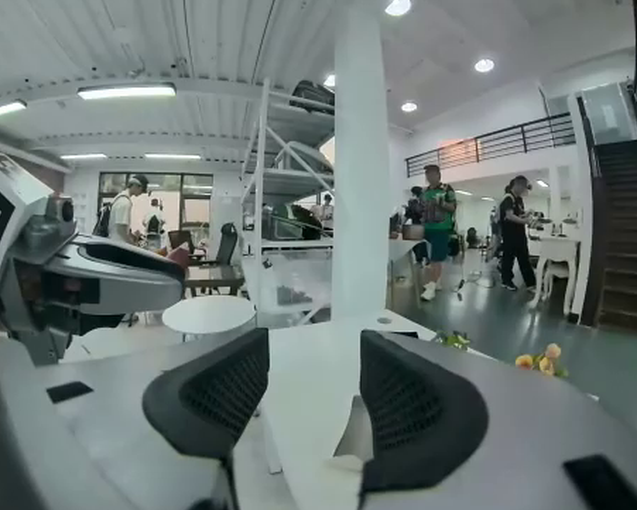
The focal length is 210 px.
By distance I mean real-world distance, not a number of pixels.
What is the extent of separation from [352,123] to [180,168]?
4.908 m

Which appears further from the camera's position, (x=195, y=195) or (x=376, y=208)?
(x=195, y=195)

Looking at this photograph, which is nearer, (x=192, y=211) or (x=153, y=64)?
(x=153, y=64)

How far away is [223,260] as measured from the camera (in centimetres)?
265.1

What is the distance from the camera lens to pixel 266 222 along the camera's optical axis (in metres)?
1.323

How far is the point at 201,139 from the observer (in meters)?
3.693

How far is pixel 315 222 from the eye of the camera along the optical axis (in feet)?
4.522

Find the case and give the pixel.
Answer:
(355,431)

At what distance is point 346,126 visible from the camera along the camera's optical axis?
1061 millimetres

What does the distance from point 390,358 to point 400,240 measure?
181.8cm

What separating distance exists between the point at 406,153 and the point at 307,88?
22.044ft

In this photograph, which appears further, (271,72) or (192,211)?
(192,211)

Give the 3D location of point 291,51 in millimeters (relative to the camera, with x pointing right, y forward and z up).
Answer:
(-265, 1582, 2029)

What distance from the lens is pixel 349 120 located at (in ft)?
3.368

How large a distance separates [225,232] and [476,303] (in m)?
3.247

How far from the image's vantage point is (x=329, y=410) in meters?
0.398

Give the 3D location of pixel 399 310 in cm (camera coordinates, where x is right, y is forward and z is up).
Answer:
(82.7, 213.7, -57.9)

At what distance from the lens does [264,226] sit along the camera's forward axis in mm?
1339
